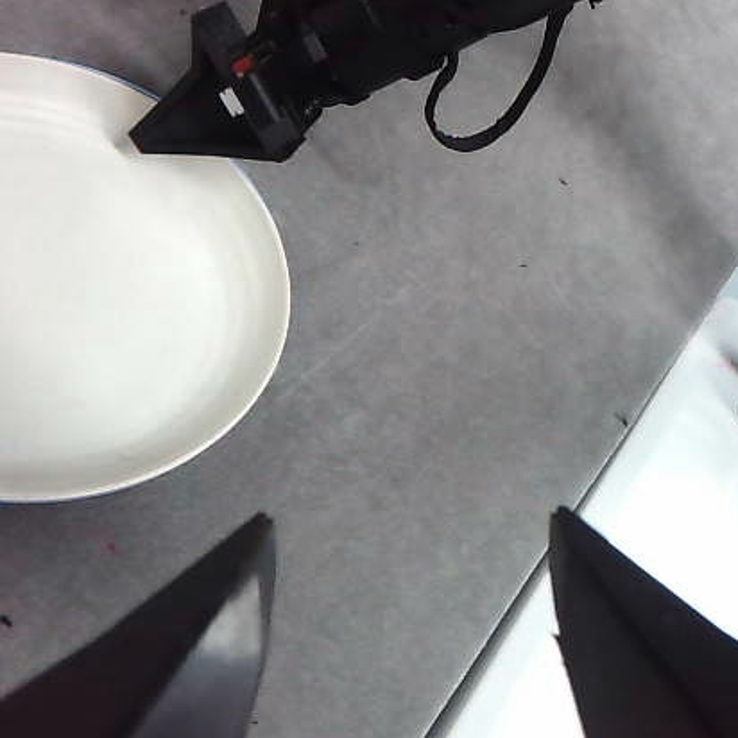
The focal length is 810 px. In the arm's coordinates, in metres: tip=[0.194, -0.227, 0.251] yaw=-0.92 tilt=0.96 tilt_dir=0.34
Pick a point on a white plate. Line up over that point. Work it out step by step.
White plate: at (27, 287)
Where the gripper would land: (180, 710)
Gap right in the image ≈ -0.085 m
Gap up in the image ≈ 0.149 m
Image right, in the arm's axes = (cos(yaw), sin(yaw)) = (cos(-0.92), sin(-0.92)) = (0.606, -0.796)
Image up, in the arm's axes = (-sin(yaw), cos(yaw)) = (0.796, 0.606)
Move = gap right · image right + gap up · image up = -0.085 · (0.606, -0.796) + 0.149 · (0.796, 0.606) = (0.067, 0.158) m
Target = tip + move = (0.194, -0.227) + (0.067, 0.158) = (0.261, -0.069) m
Length of the move = √(0.067² + 0.158²) = 0.172 m
Lined up before moving (within 0.02 m)? 0.172 ≥ 0.02, so no
